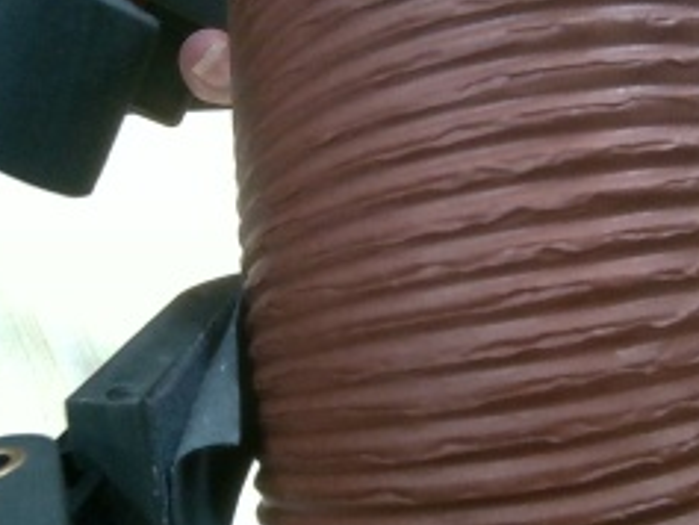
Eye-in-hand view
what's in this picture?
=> A close-up of a brown, ridged, rounded object next to black gripper parts, with a fingertip showing near the top.
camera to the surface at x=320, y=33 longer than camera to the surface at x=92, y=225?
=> no
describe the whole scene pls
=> A brown rounded object with wavy horizontal ridges fills most of the right side of the view. Black gripper parts come in from the left, and a fingertip pokes out near the upper one. The background behind them is bright and washed out.
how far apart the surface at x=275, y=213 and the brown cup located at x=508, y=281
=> 2.7 cm
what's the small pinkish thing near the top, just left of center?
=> a fingertip
